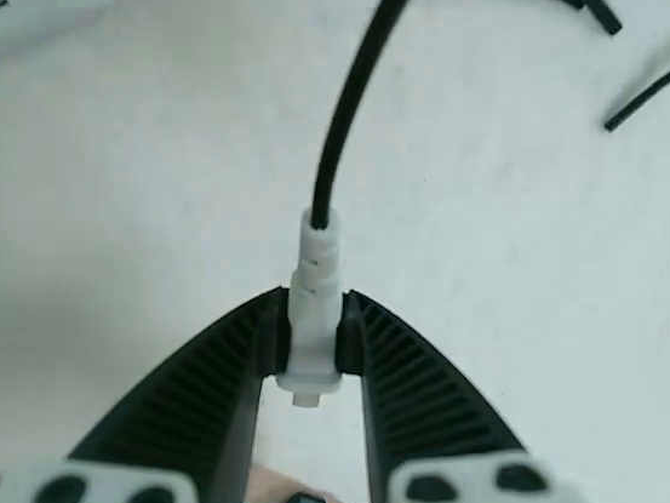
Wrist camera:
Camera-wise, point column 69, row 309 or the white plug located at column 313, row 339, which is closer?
The white plug located at column 313, row 339
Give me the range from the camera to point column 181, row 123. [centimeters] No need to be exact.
20 cm
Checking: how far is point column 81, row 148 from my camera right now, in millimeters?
200 mm
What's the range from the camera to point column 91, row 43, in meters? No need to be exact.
0.19 m
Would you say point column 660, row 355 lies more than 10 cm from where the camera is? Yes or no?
Yes
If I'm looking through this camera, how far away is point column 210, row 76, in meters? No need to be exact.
0.19 m
